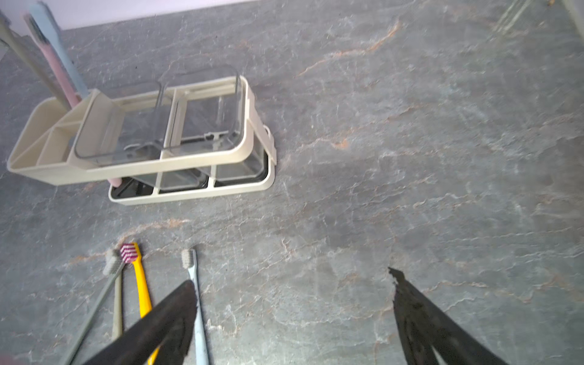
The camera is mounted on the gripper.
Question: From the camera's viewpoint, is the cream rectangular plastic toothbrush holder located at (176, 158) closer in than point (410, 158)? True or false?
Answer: True

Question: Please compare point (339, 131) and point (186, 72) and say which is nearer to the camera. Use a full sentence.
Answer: Measured from the camera, the closer of point (339, 131) and point (186, 72) is point (339, 131).

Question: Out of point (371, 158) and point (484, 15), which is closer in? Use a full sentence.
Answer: Comparing how far point (371, 158) and point (484, 15) are from the camera, the nearer is point (371, 158).

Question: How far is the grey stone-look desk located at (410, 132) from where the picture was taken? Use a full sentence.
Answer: The range from the camera to the grey stone-look desk located at (410, 132) is 26.1 centimetres.

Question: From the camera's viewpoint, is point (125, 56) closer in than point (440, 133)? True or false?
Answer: False

